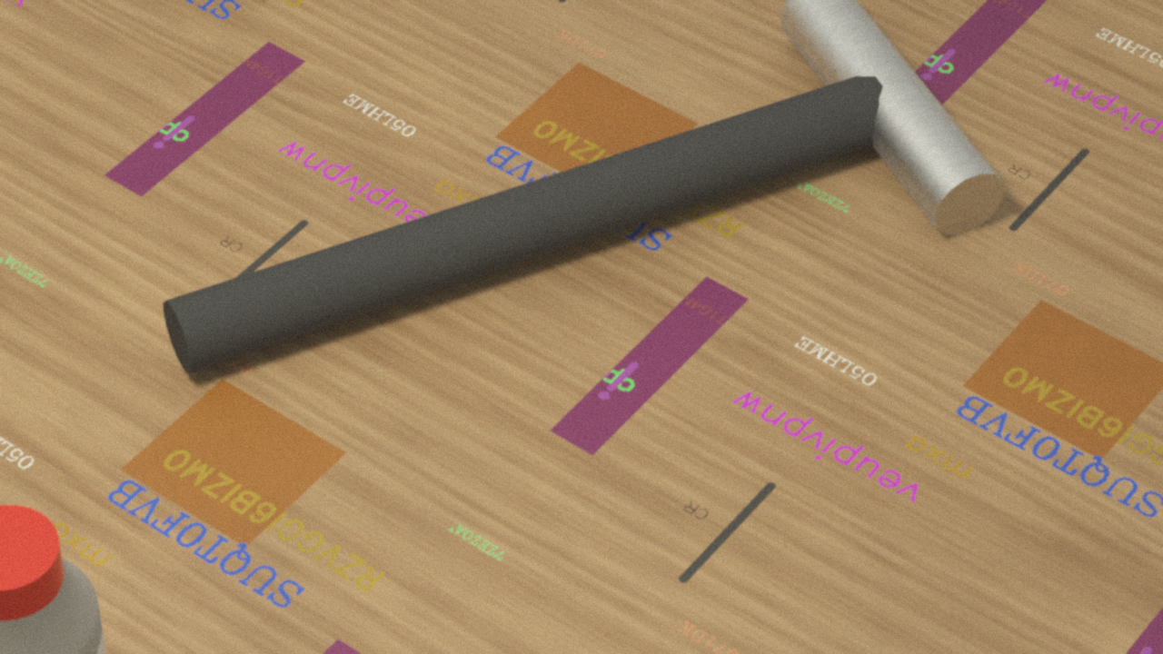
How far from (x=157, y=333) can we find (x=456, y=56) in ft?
0.54

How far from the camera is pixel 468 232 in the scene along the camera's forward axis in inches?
42.10

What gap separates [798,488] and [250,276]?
189mm

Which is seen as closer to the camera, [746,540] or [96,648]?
[96,648]

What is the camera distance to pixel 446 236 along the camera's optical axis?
106.7 cm

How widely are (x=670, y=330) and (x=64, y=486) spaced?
0.20 meters

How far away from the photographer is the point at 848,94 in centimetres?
111.5

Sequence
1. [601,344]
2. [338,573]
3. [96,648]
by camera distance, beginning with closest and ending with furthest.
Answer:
[96,648] → [338,573] → [601,344]

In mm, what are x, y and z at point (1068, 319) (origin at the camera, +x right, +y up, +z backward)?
(160, 3, -1079)

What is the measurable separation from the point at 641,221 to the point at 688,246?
1.8cm

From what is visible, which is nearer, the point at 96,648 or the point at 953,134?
the point at 96,648

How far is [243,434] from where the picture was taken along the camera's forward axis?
104.0 cm

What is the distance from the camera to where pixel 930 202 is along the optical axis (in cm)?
109.3

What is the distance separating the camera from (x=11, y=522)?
0.89 metres

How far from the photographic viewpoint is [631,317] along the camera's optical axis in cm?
107.7

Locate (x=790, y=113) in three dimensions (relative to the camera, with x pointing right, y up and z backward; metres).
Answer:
(0.071, 0.072, -1.108)

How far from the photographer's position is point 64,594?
35.21 inches

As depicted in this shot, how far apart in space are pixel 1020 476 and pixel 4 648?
1.084ft

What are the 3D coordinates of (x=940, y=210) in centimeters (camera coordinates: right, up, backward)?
(12.0, 3.9, -109.1)

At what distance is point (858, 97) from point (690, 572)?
0.20m

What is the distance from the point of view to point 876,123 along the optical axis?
3.657 feet

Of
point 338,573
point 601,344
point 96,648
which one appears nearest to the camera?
point 96,648

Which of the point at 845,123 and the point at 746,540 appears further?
the point at 845,123
